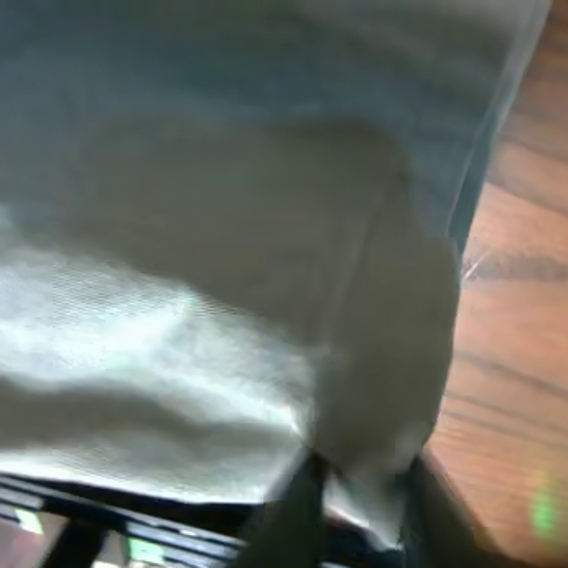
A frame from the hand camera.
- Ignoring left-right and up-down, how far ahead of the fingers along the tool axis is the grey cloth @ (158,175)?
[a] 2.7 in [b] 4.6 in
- a
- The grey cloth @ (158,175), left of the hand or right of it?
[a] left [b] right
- a
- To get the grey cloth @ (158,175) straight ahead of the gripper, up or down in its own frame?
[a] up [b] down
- a
